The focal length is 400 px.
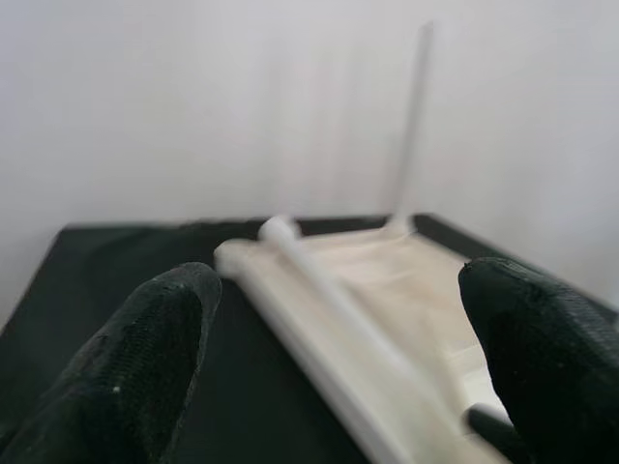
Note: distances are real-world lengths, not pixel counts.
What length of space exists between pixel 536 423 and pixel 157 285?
0.249 ft

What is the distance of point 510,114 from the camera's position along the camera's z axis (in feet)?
2.69

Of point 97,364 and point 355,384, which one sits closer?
point 97,364

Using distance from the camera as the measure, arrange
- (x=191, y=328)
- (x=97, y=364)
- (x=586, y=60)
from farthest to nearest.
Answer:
(x=586, y=60) > (x=191, y=328) > (x=97, y=364)

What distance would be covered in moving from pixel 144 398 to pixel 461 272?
0.08m

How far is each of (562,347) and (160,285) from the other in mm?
74

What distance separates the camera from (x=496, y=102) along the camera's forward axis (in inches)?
31.66

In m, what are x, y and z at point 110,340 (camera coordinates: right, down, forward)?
(-0.033, 0.018, 0.065)

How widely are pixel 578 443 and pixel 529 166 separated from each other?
93.0 cm

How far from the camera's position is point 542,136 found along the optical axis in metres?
0.85

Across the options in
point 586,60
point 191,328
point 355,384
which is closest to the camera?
point 191,328

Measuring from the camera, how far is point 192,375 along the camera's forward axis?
0.09 metres

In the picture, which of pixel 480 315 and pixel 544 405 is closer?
pixel 544 405

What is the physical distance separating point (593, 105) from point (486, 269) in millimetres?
1000

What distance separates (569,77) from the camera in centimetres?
82.8

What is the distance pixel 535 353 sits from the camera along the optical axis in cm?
7.0

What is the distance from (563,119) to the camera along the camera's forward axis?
84.9 cm

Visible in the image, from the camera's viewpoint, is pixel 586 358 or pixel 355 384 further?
pixel 355 384

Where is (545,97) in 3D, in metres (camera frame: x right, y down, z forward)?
(0.493, -0.284, 0.827)

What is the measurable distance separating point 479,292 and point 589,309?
24 millimetres

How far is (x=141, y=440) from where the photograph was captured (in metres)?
0.06

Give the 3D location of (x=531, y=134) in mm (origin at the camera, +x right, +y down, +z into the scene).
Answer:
(473, -208, 841)

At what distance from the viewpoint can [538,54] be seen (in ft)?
2.63
